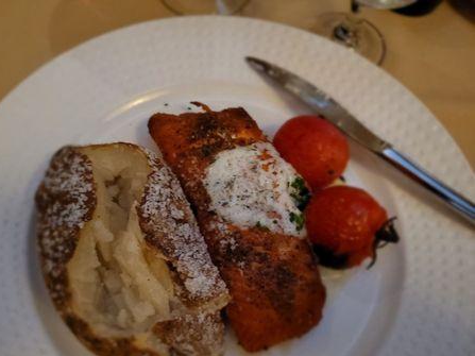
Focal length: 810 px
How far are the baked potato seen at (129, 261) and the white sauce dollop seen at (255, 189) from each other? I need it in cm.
7.5 cm.
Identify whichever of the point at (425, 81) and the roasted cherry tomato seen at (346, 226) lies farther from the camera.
The point at (425, 81).
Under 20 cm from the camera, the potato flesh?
No.
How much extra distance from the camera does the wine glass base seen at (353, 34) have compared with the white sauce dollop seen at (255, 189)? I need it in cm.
20.9 cm.
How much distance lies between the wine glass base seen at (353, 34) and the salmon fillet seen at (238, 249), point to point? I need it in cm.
24.6 cm.
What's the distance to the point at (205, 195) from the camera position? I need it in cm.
44.0 cm.
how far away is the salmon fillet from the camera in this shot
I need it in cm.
46.0 cm.
